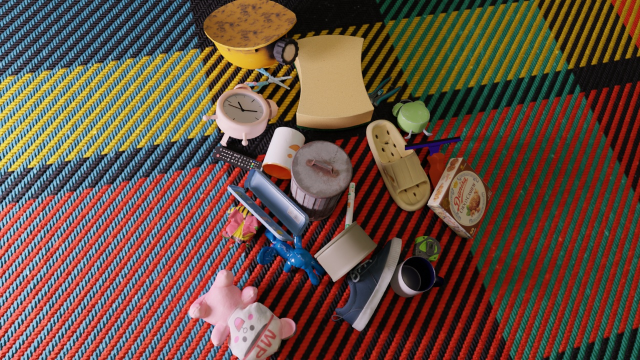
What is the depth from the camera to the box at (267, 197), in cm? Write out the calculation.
Edge pixels: (244, 181), (301, 234)
Real size across the line of sight ≈ 17.8 cm
Size in pixels = √((301 − 244)² + (234 − 181)²) = 78 px
Focal length ≈ 460 px
Depth = focal length × real size / size in pixels = 460 × 17.8 / 78 = 105.0 cm
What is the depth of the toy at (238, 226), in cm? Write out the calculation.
Edge pixels: (246, 208), (236, 241)
Real size across the line of sight ≈ 8.1 cm
Size in pixels = √((246 − 236)² + (241 − 208)²) = 34 px
Depth = focal length × real size / size in pixels = 460 × 8.1 / 34 = 109.6 cm
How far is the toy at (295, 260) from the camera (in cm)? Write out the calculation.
Edge pixels: (262, 247), (325, 272)
Real size across the line of sight ≈ 15.4 cm
Size in pixels = √((325 − 262)² + (272 − 247)²) = 68 px
Depth = focal length × real size / size in pixels = 460 × 15.4 / 68 = 104.2 cm
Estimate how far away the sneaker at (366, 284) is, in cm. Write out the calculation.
Edge pixels: (395, 237), (355, 329)
Real size across the line of sight ≈ 22.9 cm
Size in pixels = √((395 − 355)² + (329 − 237)²) = 100 px
Depth = focal length × real size / size in pixels = 460 × 22.9 / 100 = 105.3 cm
